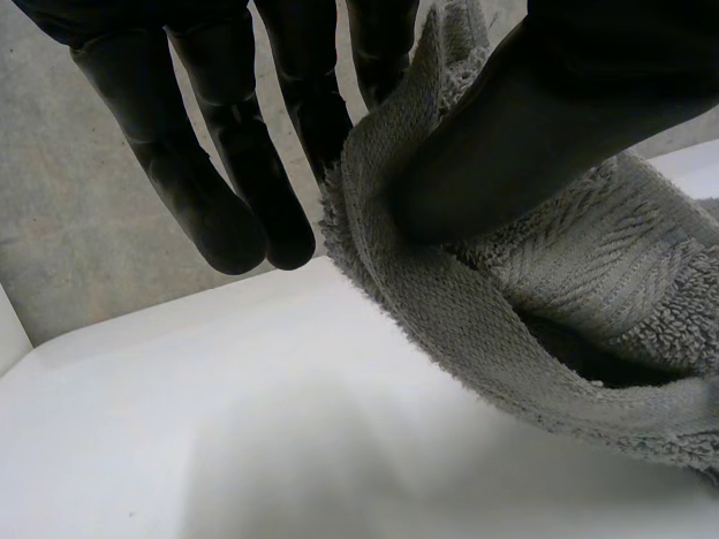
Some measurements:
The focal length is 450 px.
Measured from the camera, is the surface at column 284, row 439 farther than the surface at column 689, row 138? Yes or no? no
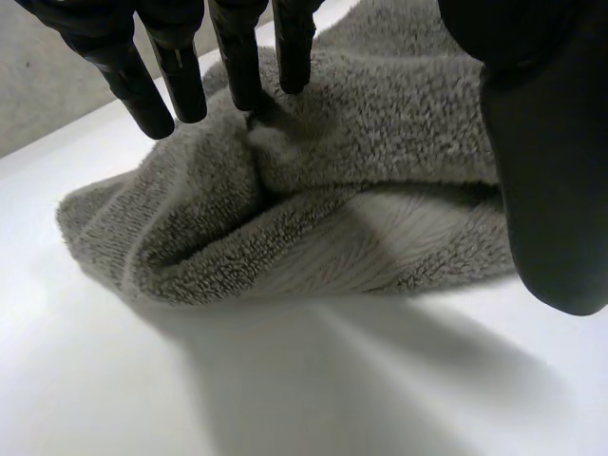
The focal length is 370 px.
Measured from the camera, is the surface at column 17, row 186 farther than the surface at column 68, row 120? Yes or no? no
